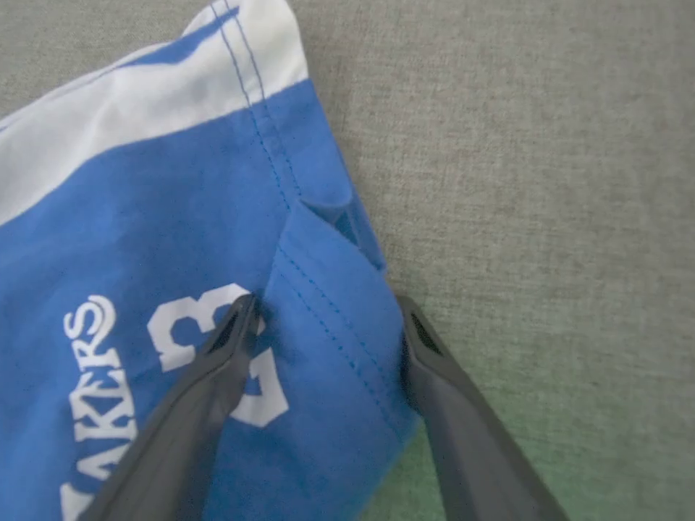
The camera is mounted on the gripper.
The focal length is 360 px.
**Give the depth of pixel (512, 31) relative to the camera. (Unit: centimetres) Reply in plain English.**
From the viewpoint of this photo, pixel (512, 31) is 12.2 cm away.

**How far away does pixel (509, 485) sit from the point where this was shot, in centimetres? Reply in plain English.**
Relative to the camera, pixel (509, 485) sits at a depth of 5.7 cm.

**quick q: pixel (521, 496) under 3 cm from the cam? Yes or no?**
No.

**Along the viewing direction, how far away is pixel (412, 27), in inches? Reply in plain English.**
In camera coordinates, pixel (412, 27) has a depth of 5.0 in.

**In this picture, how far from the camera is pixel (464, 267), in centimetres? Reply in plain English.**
Pixel (464, 267) appears at a camera distance of 9.7 cm.

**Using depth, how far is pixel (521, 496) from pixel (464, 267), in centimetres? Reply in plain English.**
The 3D distance between pixel (521, 496) and pixel (464, 267) comes to 5.6 cm.

